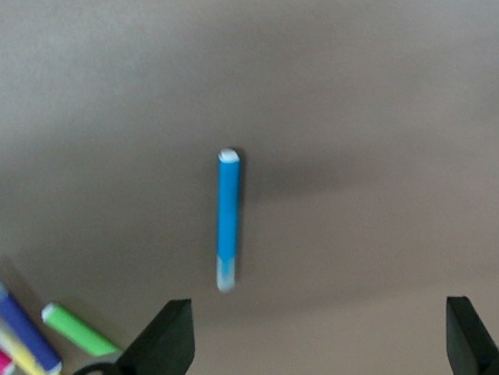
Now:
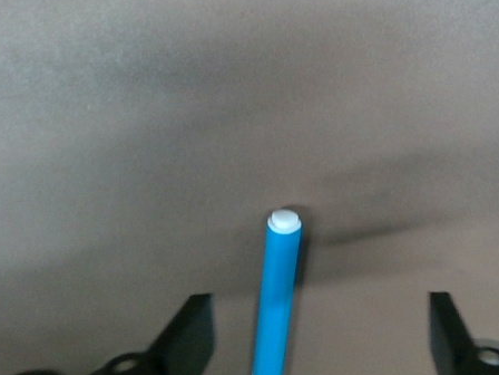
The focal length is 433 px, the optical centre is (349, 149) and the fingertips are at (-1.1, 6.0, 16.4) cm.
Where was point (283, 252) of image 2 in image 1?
[229, 179]
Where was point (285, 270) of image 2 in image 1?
[231, 191]
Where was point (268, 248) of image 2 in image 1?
[221, 174]
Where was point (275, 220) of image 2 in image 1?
[223, 156]
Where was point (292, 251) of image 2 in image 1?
[234, 179]
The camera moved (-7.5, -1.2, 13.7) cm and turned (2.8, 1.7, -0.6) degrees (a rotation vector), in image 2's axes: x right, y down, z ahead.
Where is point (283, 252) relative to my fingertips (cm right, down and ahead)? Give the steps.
Match in image 1: (229, 179)
Lens distortion: small
Without the rotation = (229, 179) rotated by (-2.8, -1.7, 0.6) degrees = (214, 199)
Parallax in x = 214 − 283 = -69 px
Pixels from centre = 214 − 349 = -135 px
Depth = (focal length × move right − pixels from centre × move ahead) ÷ parallax = (433 × (-7.5) − (-135) × 13.7) ÷ (-69) = (-3247.5 − (-1849.5)) ÷ (-69) = -1398 ÷ (-69) = 20.3 cm
Right of the camera = (x − centre x) × depth ÷ focal length = (283 − 349) × 20.3 ÷ 433 = -3.1 cm
Down from the camera = (y − centre y) × depth ÷ focal length = (252 − 149) × 20.3 ÷ 433 = 4.8 cm
Offset = (right, down, depth) − fingertips = (-3.1, 4.8, 20.3) − (-1.1, 6.0, 16.4) = (-2.0, -1.2, 3.9) cm
If I closed now, would that point be between the fingertips? no
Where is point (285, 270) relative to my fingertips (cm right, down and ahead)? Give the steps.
Match in image 1: (231, 191)
Lens distortion: small
Without the rotation = (231, 191) rotated by (-2.8, -1.7, 0.6) degrees = (216, 212)
Parallax in x = 216 − 285 = -69 px
Pixels from centre = 216 − 349 = -133 px
Depth = (focal length × move right − pixels from centre × move ahead) ÷ parallax = (433 × (-7.5) − (-133) × 13.7) ÷ (-69) = (-3247.5 − (-1822.1)) ÷ (-69) = -1425.4 ÷ (-69) = 20.7 cm
Right of the camera = (x − centre x) × depth ÷ focal length = (285 − 349) × 20.7 ÷ 433 = -3.1 cm
Down from the camera = (y − centre y) × depth ÷ focal length = (270 − 149) × 20.7 ÷ 433 = 5.8 cm
Offset = (right, down, depth) − fingertips = (-3.1, 5.8, 20.7) − (-1.1, 6.0, 16.4) = (-2.0, -0.2, 4.3) cm
If I closed now, would that point be between the fingertips? no
